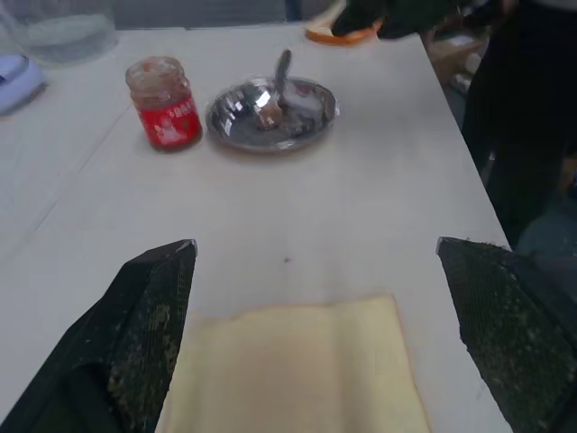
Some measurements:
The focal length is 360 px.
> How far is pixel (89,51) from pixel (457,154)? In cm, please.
58.1
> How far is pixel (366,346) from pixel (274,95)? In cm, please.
30.2
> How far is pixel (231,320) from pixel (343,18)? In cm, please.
25.3
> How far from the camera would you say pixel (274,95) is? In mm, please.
407
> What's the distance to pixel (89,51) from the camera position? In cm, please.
57.6
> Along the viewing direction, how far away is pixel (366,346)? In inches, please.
8.1
